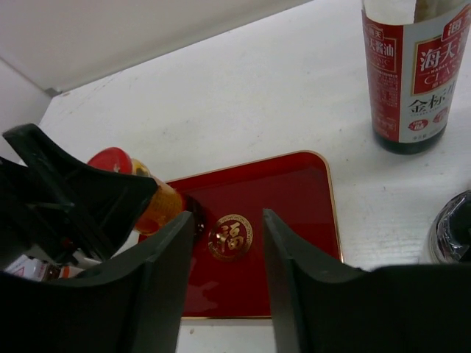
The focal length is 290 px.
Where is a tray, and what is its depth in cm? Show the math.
Location: (290, 184)
Edge pixels: (245, 164), (267, 316)
Apparent size = sqrt((267 - 245)**2 + (316 - 164)**2) = 154 px
Actual size ~ 16.6 cm
Distance from the camera = focal length * actual size / apparent size = 290 * 16.6 / 154 = 31.3 cm
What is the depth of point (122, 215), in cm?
22.3
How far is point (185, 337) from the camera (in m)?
0.297
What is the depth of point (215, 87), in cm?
46.7
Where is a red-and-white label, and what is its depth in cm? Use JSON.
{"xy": [414, 59], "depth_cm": 18.7}
